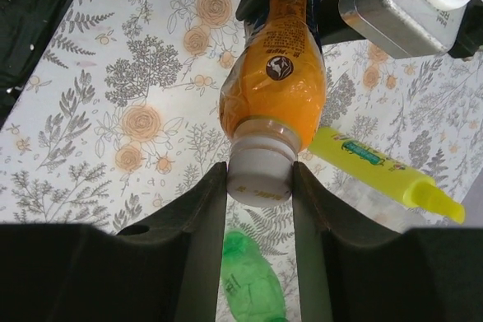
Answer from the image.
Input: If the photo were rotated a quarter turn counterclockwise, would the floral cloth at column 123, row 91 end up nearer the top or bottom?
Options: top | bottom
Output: bottom
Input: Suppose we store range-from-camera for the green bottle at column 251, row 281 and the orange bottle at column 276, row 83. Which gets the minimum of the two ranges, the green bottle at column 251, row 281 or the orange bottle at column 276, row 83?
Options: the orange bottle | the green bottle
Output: the orange bottle
